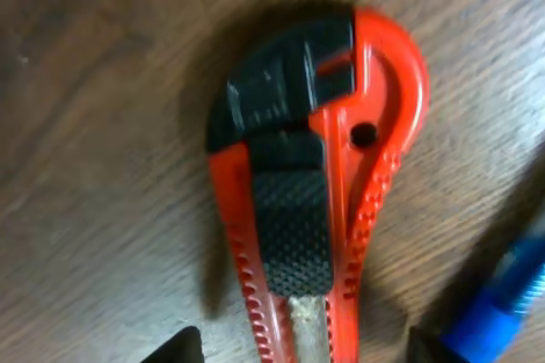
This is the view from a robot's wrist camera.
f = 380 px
If the wrist turned the camera toward the pen at (543, 267), would it be turning left or right?
Right
Would pulling the pen at (543, 267) to the right bring it closer to the centre of the photo?
No
